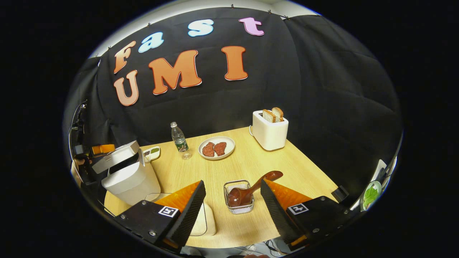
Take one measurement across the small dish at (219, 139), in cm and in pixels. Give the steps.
True size ≈ 20.1 cm
Edge pixels: (198, 152), (234, 143)
Apparent size = √((234 − 198)² + (152 − 143)²) = 37 px
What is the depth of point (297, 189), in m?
0.30
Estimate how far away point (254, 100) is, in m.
0.79
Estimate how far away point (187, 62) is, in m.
0.58
